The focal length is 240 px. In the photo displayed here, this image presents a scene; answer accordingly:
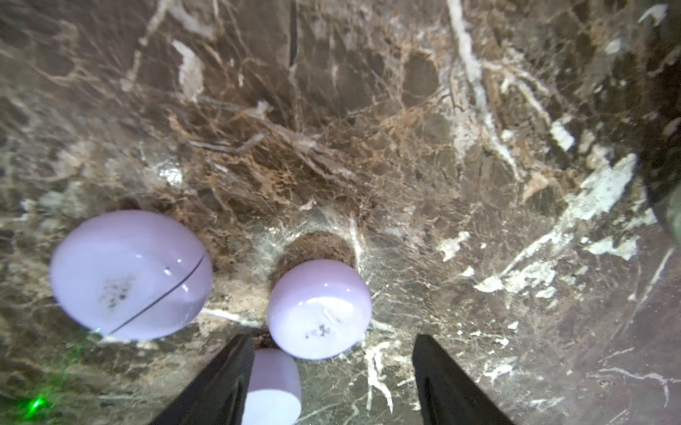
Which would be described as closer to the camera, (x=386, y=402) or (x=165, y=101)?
(x=165, y=101)

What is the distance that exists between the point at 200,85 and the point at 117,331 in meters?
0.09

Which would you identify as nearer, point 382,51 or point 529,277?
point 382,51

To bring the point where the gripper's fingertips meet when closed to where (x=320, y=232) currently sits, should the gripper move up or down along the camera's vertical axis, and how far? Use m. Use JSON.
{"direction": "up", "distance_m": 0.041}

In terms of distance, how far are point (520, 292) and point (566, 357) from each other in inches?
4.44

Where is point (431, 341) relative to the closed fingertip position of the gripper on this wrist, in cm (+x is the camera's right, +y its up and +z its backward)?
(3.7, 0.5, 0.7)

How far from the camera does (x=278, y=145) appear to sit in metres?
0.09

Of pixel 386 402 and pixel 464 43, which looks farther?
pixel 386 402

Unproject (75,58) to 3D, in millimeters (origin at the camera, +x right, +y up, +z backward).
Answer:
(-76, 43, -71)

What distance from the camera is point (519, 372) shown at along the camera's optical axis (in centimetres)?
19.9

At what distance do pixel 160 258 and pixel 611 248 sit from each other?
9.84 inches

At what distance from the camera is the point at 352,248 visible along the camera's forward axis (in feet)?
0.38

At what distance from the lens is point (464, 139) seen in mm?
104

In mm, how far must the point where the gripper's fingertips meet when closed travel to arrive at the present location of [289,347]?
25

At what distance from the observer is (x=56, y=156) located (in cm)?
7.9

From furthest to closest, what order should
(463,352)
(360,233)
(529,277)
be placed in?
(463,352) > (529,277) > (360,233)

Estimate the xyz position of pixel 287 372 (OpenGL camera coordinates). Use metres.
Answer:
(-0.023, -0.077, -0.122)

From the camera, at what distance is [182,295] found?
0.284 ft

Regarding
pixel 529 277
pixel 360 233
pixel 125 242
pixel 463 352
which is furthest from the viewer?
pixel 463 352

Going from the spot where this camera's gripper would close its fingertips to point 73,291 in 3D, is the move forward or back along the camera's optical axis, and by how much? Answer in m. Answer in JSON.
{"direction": "back", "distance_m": 0.017}

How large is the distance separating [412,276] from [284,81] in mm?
109

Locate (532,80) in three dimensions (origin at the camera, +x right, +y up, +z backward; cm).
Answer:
(8.3, 5.1, -9.9)

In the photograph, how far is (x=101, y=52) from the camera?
0.233 feet

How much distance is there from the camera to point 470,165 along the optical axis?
4.34 inches

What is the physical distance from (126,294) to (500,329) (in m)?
0.21

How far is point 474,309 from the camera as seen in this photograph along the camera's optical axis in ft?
0.50

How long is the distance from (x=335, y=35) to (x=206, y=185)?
0.07 metres
